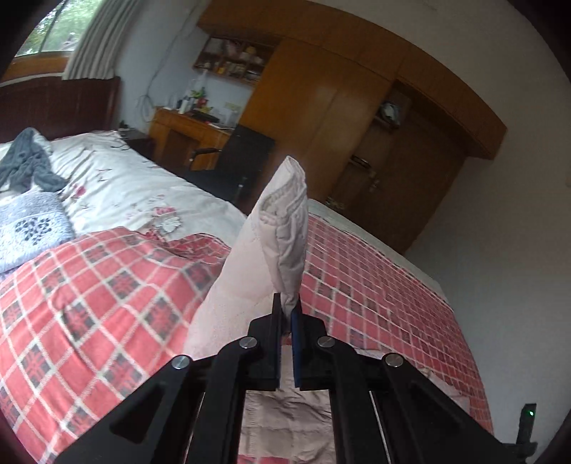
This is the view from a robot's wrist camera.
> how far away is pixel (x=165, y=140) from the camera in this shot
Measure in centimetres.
roughly 210.3 centimetres
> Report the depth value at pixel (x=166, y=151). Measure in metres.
roughly 2.180 metres
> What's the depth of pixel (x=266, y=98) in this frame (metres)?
roughly 1.739 metres
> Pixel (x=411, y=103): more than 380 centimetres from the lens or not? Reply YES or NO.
NO
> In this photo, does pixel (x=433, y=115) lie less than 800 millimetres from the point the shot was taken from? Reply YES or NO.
NO
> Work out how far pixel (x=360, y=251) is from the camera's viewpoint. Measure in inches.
roughly 33.1 inches
